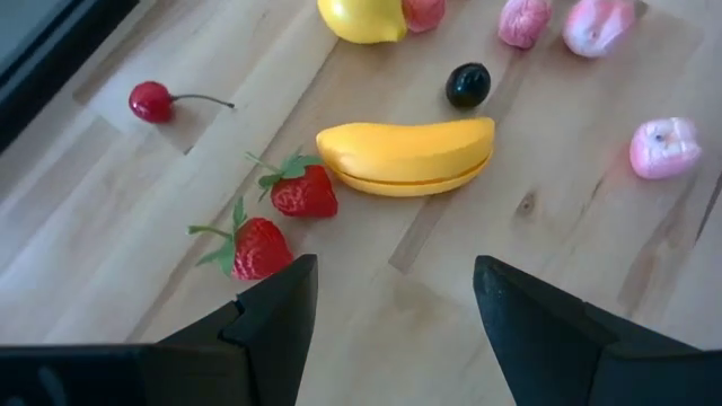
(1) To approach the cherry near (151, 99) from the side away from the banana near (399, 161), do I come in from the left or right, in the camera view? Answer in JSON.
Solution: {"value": "left"}
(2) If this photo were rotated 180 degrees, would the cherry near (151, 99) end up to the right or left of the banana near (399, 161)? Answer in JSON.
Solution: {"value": "right"}
